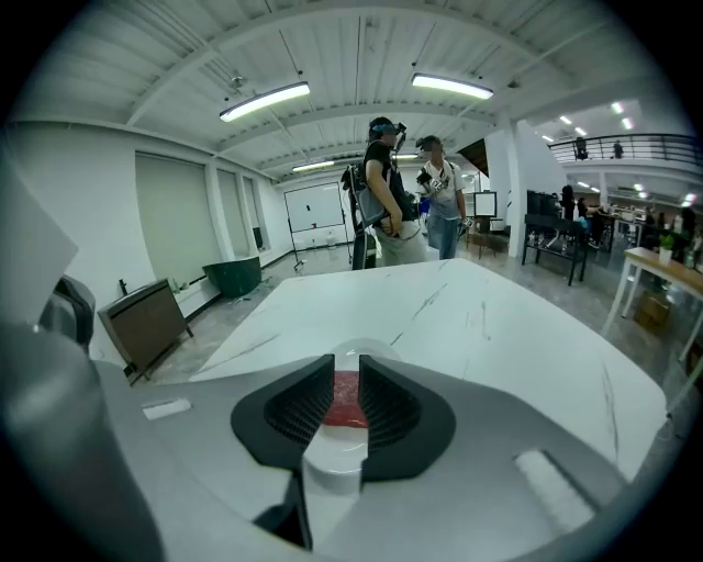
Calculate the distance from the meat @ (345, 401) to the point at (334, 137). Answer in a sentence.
The distance is about 4.74 m.
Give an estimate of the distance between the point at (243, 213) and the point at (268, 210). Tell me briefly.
About 1.24 m.
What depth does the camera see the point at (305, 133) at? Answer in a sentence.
The camera is 2.88 m from the point at (305, 133).
